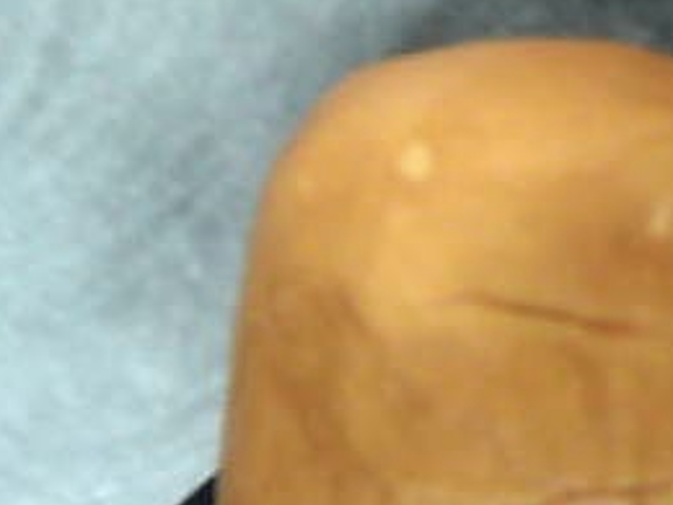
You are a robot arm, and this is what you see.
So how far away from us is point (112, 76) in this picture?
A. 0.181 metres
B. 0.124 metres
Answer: B
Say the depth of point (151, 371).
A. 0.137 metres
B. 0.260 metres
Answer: A
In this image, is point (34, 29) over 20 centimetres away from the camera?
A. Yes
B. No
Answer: B
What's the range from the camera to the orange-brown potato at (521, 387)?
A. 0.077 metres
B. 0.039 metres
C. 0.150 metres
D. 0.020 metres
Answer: A
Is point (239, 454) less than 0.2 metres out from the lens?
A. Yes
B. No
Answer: A
